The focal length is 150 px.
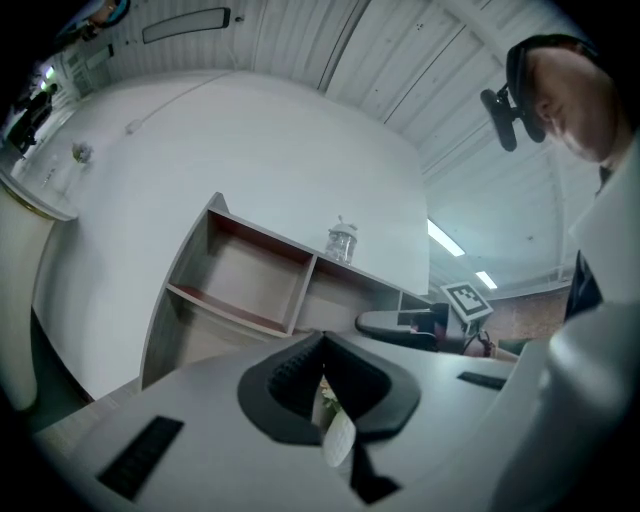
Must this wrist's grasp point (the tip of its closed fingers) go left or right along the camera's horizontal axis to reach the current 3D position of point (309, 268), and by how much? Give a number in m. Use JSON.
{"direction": "left", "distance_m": 0.036}

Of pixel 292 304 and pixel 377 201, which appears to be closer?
pixel 292 304

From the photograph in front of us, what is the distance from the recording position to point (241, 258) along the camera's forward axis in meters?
0.44

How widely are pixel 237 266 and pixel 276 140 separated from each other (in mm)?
636

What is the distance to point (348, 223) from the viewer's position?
2.016ft

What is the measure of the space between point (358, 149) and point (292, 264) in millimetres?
834

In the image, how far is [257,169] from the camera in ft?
1.79

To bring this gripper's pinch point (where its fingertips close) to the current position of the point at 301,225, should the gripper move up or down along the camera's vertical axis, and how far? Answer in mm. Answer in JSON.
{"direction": "up", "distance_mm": 166}

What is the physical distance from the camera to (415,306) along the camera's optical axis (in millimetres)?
559

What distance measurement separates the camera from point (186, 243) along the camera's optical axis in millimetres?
285

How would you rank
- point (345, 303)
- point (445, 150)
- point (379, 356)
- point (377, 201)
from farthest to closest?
point (445, 150)
point (377, 201)
point (345, 303)
point (379, 356)

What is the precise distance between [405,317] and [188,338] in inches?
21.50

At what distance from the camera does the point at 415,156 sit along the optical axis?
113.1 cm

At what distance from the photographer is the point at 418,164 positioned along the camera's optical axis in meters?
1.09

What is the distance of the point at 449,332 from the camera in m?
0.13

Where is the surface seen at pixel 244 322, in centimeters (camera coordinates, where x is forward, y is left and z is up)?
(29.1, 16.4, -14.3)

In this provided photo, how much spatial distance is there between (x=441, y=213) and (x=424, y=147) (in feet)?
3.45

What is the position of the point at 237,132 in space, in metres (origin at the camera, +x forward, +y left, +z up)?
(0.567, 0.412, 0.615)

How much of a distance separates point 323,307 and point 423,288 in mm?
544

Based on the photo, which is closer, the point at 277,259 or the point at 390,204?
the point at 277,259

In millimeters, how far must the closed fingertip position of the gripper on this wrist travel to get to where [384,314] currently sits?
127

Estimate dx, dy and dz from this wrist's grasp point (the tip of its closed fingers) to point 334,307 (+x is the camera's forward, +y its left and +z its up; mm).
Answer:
(394, -40, -124)

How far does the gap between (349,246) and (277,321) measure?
0.32 metres

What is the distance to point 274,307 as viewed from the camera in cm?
43.5

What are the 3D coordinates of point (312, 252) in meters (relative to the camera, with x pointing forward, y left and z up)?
(0.392, 0.021, 0.010)

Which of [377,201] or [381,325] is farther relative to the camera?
[377,201]

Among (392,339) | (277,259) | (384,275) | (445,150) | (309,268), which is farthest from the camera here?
(445,150)
